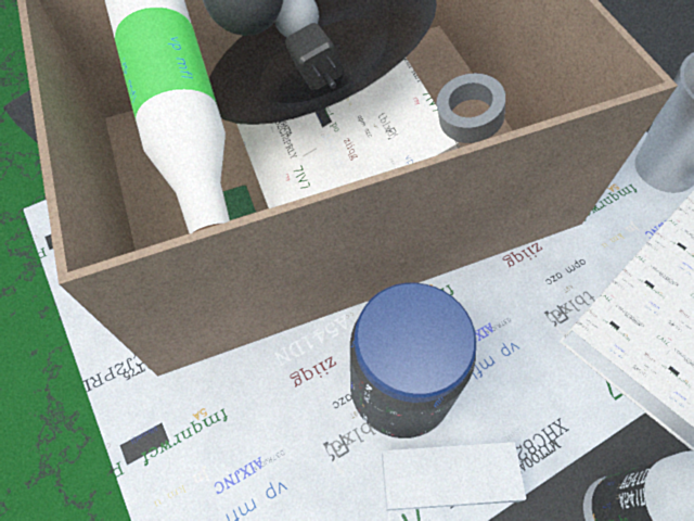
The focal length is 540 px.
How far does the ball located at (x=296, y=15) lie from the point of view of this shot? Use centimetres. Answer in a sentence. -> From the viewpoint of this photo, the ball located at (x=296, y=15) is 46.1 centimeters away.
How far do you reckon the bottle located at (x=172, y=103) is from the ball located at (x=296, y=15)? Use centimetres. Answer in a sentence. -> Taking depth into account, the bottle located at (x=172, y=103) and the ball located at (x=296, y=15) are 15.0 centimeters apart.
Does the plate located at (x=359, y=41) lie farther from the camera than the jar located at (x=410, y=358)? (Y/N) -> Y
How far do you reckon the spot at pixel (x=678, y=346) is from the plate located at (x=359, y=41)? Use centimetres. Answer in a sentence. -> The plate located at (x=359, y=41) lies at a distance from the spot at pixel (x=678, y=346) of about 34.9 centimeters.
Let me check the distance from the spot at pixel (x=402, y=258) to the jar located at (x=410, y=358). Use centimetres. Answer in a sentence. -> In the real scene, the spot at pixel (x=402, y=258) and the jar located at (x=410, y=358) are separated by 11.5 centimeters, point to point.
